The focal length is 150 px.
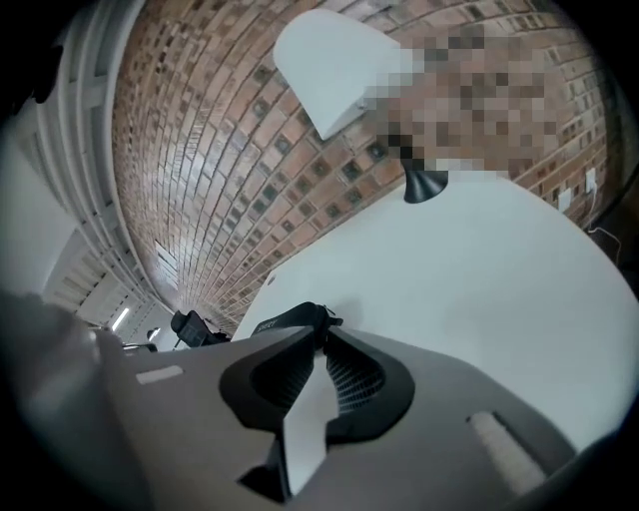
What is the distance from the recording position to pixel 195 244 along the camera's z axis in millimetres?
771

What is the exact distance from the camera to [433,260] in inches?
6.36

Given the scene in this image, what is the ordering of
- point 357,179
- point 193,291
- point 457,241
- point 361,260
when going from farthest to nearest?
1. point 193,291
2. point 357,179
3. point 361,260
4. point 457,241

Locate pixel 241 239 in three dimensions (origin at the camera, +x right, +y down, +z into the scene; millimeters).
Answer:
(-369, -64, 637)

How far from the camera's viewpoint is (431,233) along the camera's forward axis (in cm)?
19.0

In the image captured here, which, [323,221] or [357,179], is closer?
[357,179]

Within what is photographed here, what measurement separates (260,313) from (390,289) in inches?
16.81

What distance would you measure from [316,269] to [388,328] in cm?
25.6

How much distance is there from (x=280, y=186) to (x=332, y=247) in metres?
0.255

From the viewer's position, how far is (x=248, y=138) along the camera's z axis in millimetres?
355

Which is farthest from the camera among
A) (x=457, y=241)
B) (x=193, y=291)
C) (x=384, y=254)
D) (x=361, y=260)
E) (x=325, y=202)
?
(x=193, y=291)

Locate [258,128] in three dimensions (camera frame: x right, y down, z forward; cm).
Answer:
(-18.0, -35.1, 33.3)

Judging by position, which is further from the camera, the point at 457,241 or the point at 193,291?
the point at 193,291

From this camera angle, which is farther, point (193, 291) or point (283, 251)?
point (193, 291)

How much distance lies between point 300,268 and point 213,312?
2057 millimetres

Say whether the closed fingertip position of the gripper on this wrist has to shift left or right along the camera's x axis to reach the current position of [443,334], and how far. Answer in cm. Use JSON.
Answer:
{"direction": "right", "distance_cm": 11.7}

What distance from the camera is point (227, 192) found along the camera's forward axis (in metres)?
0.493

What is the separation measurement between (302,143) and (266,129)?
0.376ft

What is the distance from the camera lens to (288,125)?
0.320m

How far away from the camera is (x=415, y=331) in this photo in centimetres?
12.6

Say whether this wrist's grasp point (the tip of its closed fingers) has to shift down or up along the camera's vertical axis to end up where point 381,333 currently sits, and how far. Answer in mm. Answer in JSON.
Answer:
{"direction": "down", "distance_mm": 39}

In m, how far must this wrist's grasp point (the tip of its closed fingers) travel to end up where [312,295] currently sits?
0.213

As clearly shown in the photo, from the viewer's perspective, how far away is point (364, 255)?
0.907 feet

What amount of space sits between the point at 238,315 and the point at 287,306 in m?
1.422

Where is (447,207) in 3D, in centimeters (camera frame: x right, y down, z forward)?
(19.8, -7.2, 19.2)

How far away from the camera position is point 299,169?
39.4cm

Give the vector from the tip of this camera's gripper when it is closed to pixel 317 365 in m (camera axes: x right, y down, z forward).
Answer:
(0.000, 0.100, 0.070)
